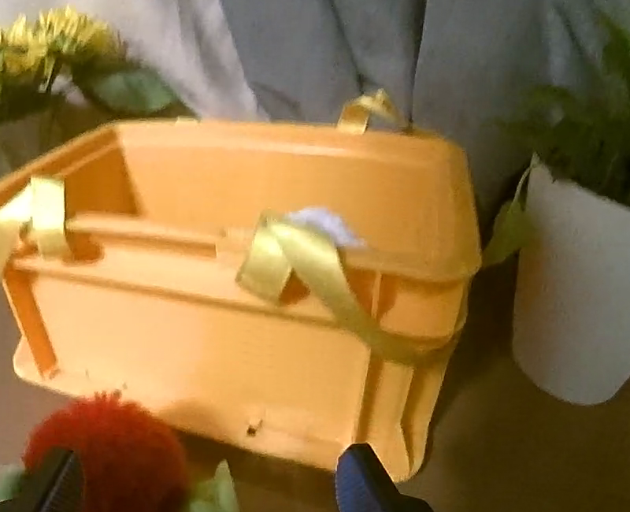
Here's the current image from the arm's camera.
Prompt: Where in the image do you see a white plant pot, and how far from the camera (in cm)?
Response: (596, 301), 26.6 centimetres

Prompt: Give the pixel coordinates of the crate.
Response: (242, 317)

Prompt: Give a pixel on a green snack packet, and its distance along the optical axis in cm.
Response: Not in this picture.

